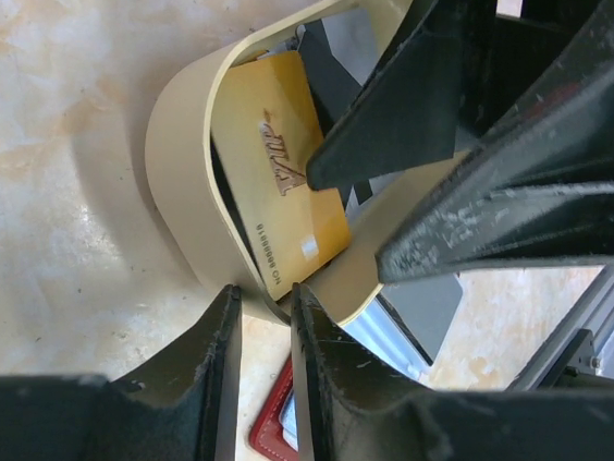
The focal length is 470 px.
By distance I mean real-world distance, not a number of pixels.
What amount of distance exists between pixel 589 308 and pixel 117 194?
1.856ft

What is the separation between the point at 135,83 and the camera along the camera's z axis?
154 mm

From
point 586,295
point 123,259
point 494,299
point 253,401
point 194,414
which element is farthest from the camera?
point 586,295

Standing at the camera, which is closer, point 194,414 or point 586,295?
point 194,414

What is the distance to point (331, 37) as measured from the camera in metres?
0.200

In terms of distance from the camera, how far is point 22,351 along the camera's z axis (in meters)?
0.130

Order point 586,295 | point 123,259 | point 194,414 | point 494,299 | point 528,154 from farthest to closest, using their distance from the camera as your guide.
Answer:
point 586,295 → point 494,299 → point 123,259 → point 528,154 → point 194,414

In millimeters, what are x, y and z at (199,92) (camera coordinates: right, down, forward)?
(-31, -40, 133)

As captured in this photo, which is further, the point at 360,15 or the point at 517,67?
the point at 360,15

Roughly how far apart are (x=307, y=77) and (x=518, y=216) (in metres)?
0.098

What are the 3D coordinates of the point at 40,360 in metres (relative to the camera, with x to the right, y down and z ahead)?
(-0.080, 0.039, 0.133)

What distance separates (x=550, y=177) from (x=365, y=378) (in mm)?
83

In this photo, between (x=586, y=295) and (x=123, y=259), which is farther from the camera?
(x=586, y=295)

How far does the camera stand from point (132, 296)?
155mm

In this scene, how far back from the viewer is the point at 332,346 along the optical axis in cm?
9.6

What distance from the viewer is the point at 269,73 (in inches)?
6.89

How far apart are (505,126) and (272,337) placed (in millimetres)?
126

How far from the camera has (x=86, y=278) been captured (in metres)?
0.143

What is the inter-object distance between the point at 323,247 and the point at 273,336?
0.145 feet

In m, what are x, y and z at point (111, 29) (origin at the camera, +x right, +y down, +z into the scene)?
(-0.064, -0.065, 0.148)

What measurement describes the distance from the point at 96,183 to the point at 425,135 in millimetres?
122

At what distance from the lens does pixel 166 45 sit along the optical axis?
0.162 meters

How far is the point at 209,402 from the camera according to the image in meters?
0.087
